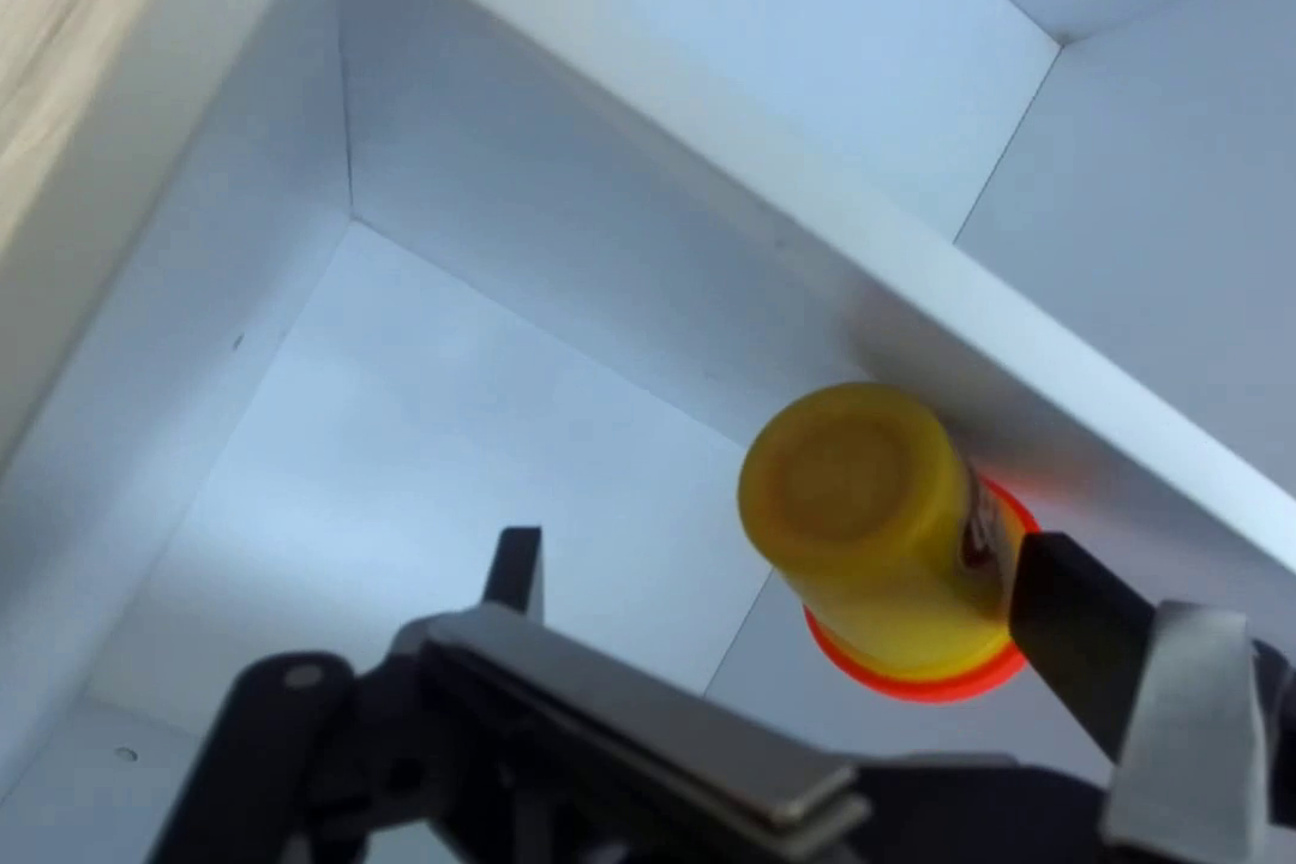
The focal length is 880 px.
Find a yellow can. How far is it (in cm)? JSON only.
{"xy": [881, 526], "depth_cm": 14.6}
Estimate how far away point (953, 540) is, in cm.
14.7
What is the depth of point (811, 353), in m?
0.162
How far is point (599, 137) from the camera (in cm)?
11.2
